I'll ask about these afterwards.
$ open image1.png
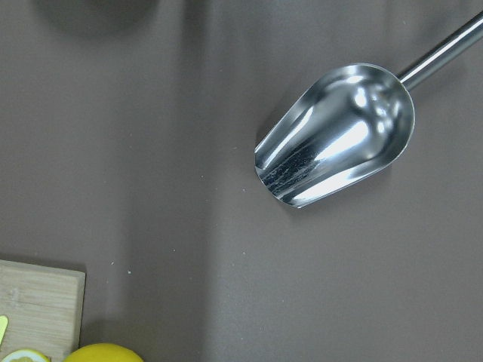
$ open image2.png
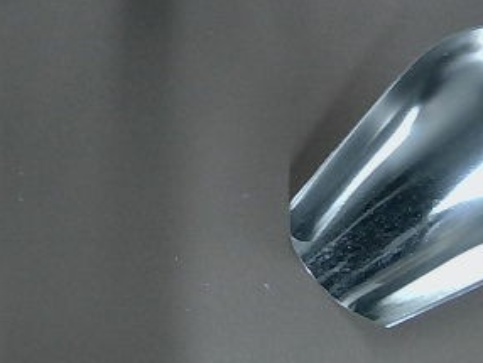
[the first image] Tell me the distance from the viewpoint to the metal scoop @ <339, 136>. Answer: approximately 31.7 centimeters
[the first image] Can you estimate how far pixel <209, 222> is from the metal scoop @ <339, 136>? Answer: approximately 15.1 centimeters
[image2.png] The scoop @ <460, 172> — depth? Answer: approximately 33.4 centimeters
